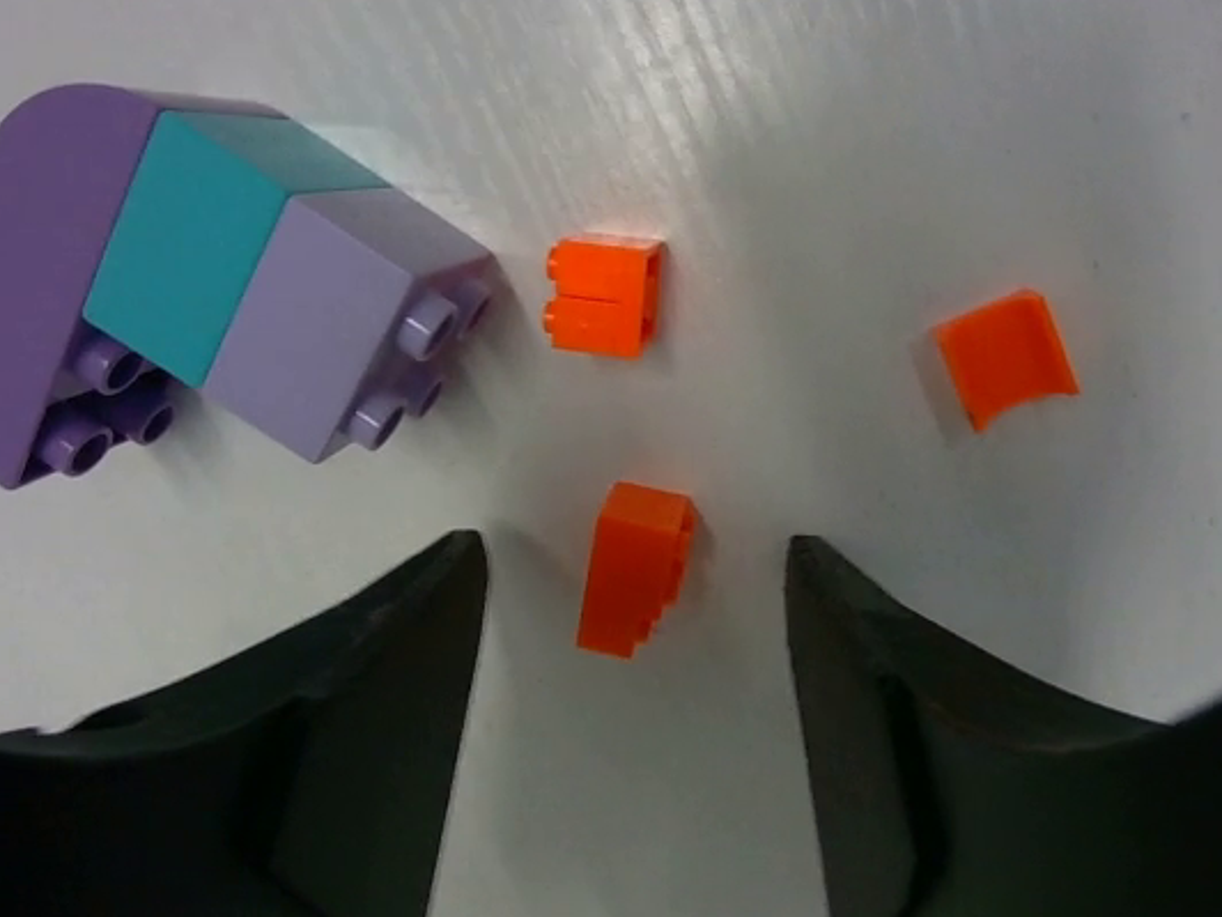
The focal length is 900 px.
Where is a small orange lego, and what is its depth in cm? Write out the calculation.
Location: (1007, 357)
Edges: (953, 379), (1060, 337)
Apparent size = sqrt((1060 - 953)**2 + (379 - 337)**2) = 115 px
Real size ~ 1.6 cm
Distance from the camera = focal length * real size / apparent size = 900 * 1.6 / 115 = 12.5 cm
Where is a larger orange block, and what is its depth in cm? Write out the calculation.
Location: (607, 276)
Edges: (594, 352), (609, 238)
Apparent size = sqrt((609 - 594)**2 + (352 - 238)**2) = 115 px
Real size ~ 1.6 cm
Distance from the camera = focal length * real size / apparent size = 900 * 1.6 / 115 = 12.5 cm
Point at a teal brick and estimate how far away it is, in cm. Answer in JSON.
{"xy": [214, 180], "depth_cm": 11.3}
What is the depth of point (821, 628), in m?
0.116
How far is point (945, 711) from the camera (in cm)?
7.6
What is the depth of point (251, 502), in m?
0.161
